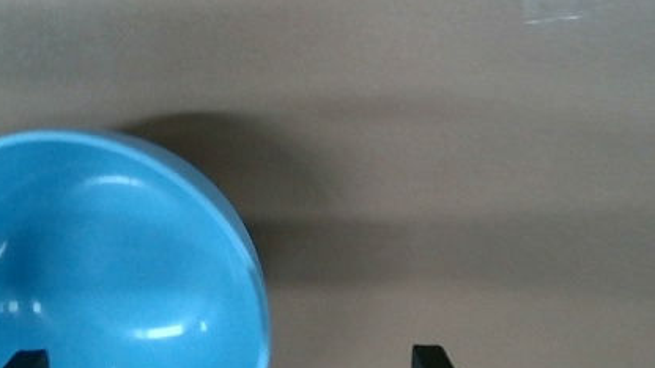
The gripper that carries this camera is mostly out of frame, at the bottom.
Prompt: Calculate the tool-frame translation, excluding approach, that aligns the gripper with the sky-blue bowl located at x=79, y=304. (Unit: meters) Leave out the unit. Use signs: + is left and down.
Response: 0.072, 0.020

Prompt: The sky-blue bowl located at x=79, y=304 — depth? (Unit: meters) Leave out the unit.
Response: 0.259

